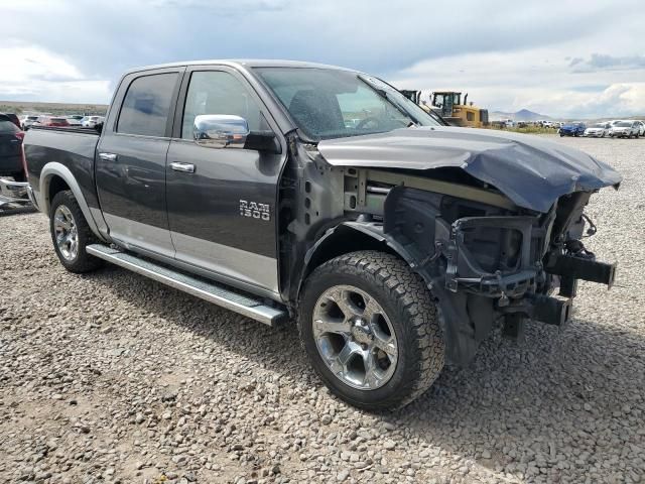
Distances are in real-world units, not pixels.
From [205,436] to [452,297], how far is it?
1522 mm

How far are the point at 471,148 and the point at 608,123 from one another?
4794 cm

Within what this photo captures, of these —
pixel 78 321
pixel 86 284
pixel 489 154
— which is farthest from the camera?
pixel 86 284

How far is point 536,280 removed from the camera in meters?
2.86

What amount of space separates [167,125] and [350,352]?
2291 millimetres

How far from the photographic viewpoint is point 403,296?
277 cm

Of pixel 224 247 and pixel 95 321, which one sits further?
pixel 95 321

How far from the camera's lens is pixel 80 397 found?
3.32 m

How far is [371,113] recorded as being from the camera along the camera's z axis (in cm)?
393

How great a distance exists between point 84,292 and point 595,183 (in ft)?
14.5

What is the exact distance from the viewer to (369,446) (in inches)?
112

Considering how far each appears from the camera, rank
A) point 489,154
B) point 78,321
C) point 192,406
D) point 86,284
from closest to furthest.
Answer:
point 489,154
point 192,406
point 78,321
point 86,284

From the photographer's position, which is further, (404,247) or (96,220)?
(96,220)

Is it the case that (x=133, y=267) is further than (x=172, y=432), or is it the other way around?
(x=133, y=267)

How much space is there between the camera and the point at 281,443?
287cm

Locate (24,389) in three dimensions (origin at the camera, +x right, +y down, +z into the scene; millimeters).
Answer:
(-1884, 934, 3412)

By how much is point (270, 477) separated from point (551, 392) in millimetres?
1822

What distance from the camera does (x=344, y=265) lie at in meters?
3.00

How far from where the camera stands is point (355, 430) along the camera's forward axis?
9.73 feet

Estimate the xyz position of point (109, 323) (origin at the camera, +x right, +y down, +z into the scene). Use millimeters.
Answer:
(-1756, 669, 4445)

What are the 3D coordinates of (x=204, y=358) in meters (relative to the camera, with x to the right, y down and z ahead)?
(-0.84, 0.82, 3.81)

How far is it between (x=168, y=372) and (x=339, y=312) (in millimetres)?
1280

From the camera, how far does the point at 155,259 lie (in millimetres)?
4578
